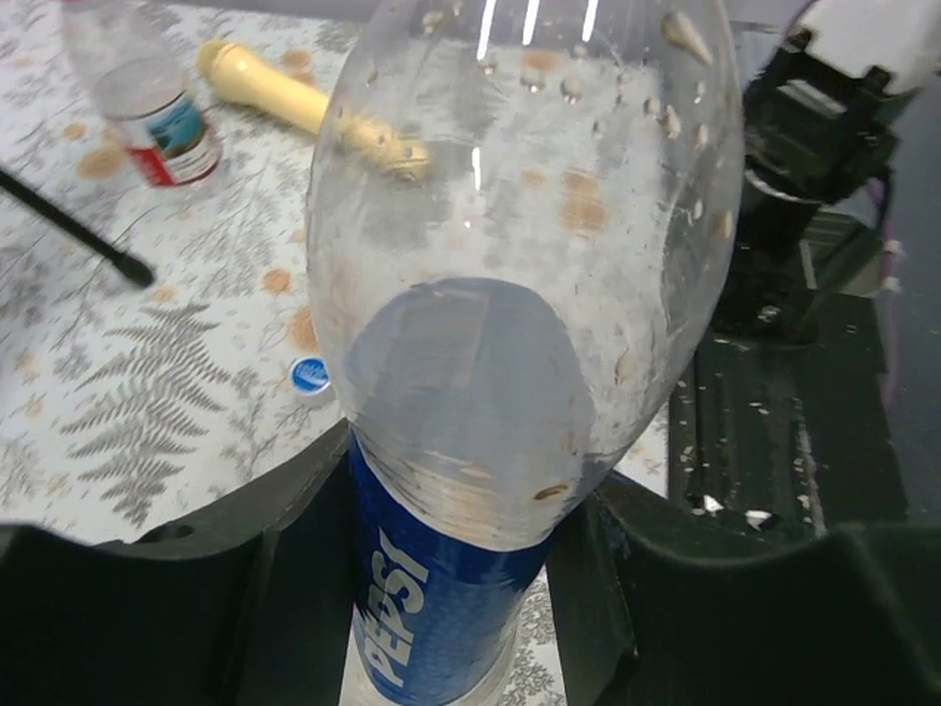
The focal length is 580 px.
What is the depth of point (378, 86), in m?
0.07
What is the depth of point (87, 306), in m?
0.41
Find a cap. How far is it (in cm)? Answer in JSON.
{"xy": [312, 386], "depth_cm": 35.9}
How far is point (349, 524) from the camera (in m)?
0.12
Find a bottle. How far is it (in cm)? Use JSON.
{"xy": [125, 66], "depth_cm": 35.9}
